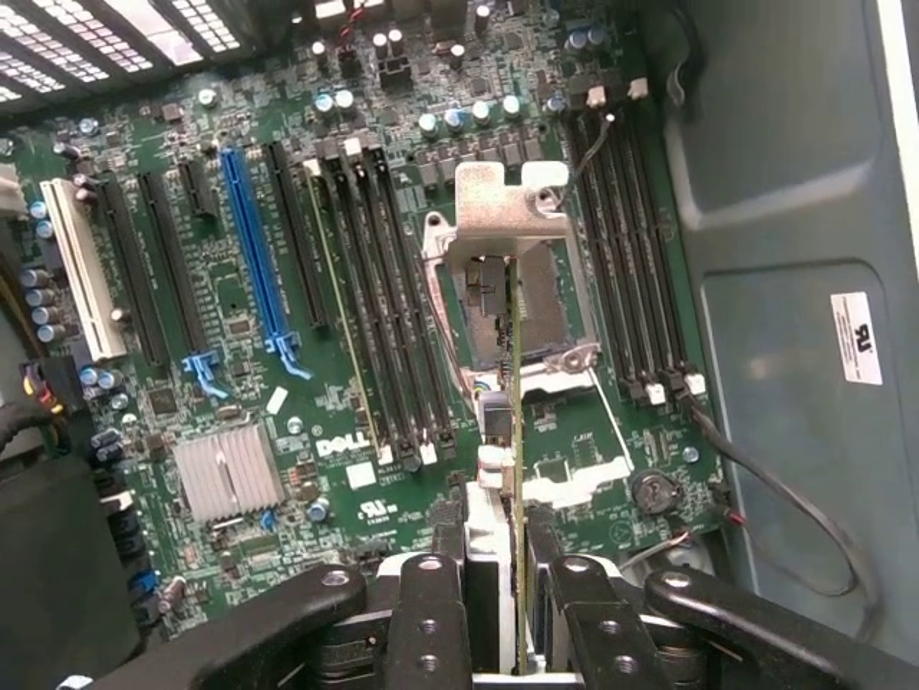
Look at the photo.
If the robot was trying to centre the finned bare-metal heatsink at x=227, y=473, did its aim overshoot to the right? Yes
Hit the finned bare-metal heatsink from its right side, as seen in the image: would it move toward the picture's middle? No
